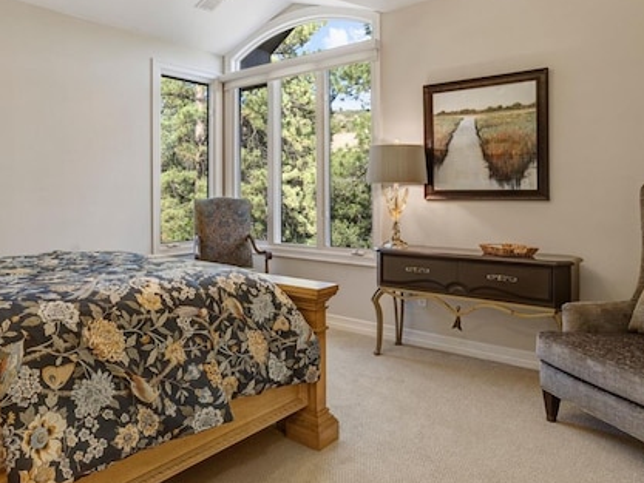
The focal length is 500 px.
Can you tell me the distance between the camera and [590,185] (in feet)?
10.4

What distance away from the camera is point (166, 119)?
4.67 m

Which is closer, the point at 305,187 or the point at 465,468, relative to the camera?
the point at 465,468

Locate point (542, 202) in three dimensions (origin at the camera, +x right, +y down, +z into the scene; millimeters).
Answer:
(1451, -263, 3358)

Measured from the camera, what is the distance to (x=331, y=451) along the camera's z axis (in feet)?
7.61

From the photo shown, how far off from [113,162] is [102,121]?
1.18 feet

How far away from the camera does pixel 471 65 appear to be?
355cm

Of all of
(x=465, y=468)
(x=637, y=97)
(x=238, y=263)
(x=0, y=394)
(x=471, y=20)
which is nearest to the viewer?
(x=0, y=394)

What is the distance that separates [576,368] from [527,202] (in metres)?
1.35

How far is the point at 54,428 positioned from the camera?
55.4 inches

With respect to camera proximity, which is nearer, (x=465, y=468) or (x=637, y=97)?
(x=465, y=468)

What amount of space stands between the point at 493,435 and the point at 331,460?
0.82 m

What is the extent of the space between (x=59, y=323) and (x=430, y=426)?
1.85 m

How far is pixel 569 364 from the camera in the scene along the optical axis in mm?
2423

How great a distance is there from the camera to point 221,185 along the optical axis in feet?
17.0

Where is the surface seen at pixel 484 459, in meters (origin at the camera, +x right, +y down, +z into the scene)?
(0.70, 0.94, 2.28)

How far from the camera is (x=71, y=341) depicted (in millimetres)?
1494

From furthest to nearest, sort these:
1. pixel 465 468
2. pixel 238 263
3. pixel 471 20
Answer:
pixel 238 263 → pixel 471 20 → pixel 465 468

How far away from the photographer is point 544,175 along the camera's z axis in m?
3.32

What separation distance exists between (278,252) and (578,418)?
2853mm

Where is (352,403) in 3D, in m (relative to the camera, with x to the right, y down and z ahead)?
(0.16, 0.89, 2.85)

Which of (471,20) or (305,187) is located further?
(305,187)

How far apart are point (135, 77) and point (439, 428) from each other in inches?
146
